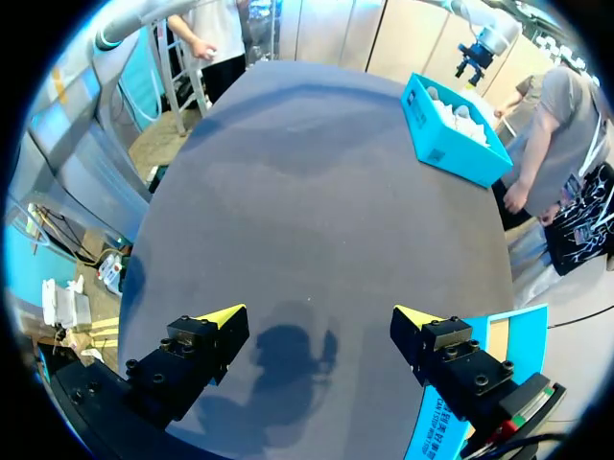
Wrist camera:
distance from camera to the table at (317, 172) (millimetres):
418
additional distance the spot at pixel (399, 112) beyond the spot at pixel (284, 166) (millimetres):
157
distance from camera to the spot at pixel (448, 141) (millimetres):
390
